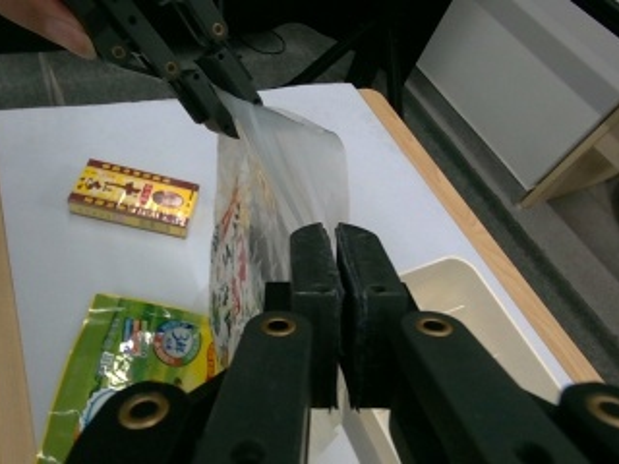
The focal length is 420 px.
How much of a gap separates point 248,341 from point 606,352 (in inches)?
60.96

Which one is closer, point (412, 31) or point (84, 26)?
point (84, 26)

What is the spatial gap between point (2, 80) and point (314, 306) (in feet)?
5.36

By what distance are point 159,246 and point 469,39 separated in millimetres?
1506

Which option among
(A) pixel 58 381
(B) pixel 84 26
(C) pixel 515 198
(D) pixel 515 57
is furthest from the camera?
(C) pixel 515 198

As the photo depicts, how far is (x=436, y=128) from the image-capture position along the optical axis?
170.9 centimetres

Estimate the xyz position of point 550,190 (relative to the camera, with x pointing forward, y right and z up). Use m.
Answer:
(1.537, 0.863, 0.150)

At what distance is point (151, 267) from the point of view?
1.352 feet

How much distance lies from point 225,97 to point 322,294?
152mm

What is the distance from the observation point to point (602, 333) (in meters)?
1.32

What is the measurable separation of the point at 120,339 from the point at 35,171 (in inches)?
9.06

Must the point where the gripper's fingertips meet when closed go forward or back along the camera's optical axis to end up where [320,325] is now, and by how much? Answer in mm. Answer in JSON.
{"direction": "back", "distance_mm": 34}

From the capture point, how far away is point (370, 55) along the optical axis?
1576mm

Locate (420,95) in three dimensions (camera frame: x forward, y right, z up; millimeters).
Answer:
(1776, 464, 572)

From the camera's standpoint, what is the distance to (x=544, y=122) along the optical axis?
1.40 meters

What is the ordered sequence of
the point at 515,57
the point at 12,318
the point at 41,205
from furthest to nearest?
the point at 515,57
the point at 41,205
the point at 12,318

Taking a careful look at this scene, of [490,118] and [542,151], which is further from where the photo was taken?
[490,118]

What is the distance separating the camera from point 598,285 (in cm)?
143.1

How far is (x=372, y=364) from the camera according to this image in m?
0.08

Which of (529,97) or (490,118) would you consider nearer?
(529,97)

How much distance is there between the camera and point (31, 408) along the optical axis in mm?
322

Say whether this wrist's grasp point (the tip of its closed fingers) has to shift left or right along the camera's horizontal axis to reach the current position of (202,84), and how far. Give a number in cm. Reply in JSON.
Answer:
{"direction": "left", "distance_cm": 5.5}

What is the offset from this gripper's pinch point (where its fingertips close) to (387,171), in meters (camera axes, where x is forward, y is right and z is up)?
(0.468, 0.102, 0.090)

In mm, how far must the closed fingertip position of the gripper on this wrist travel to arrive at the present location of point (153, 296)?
326

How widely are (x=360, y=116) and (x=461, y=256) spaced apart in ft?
0.84

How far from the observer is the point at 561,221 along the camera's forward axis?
1.57 m

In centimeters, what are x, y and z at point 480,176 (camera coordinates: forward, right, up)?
(157.8, 63.2, 20.4)
